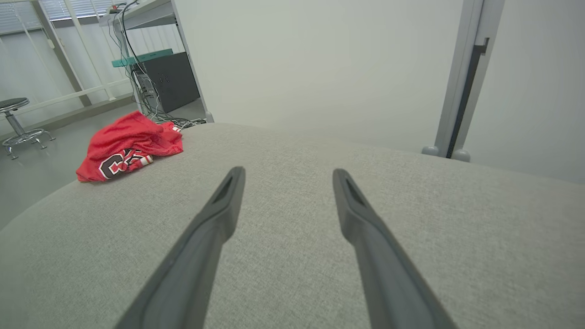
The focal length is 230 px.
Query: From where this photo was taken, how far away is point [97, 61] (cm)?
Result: 237.7
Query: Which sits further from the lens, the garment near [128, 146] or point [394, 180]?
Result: garment near [128, 146]
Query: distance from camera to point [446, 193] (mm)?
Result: 258
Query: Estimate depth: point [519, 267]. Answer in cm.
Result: 17.0
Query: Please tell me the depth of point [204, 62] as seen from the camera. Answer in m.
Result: 0.946
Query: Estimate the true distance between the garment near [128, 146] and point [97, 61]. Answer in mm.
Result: 2903
